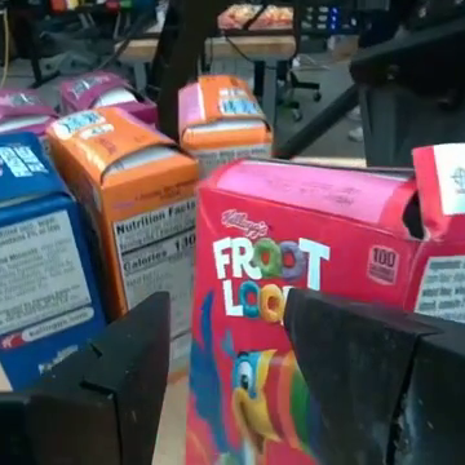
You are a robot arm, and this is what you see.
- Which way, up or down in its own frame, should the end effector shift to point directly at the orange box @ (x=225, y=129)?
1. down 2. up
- 2
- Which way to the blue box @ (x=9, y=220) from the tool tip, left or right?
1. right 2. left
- 2
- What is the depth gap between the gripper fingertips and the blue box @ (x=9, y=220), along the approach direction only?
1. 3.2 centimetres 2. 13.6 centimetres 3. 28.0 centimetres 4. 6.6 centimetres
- 1
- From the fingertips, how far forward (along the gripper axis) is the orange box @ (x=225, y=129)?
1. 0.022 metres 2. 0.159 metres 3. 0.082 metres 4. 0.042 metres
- 3
